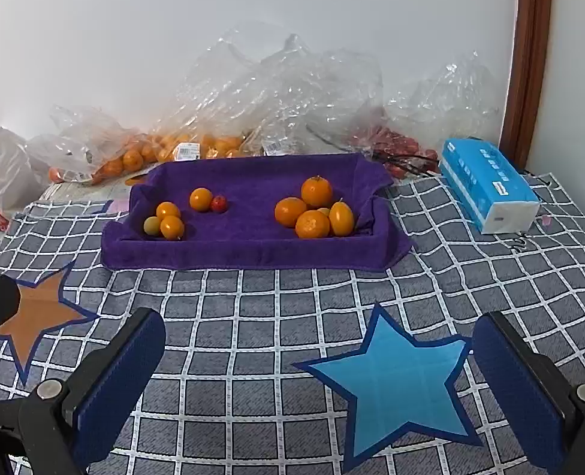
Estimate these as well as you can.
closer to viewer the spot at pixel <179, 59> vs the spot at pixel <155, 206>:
The spot at pixel <155, 206>.
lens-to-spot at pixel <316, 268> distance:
423 mm.
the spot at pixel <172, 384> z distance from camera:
307 mm.
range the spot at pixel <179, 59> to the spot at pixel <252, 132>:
215 mm.
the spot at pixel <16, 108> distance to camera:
649 mm.
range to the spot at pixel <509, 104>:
639 mm.
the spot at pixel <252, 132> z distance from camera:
601 mm.
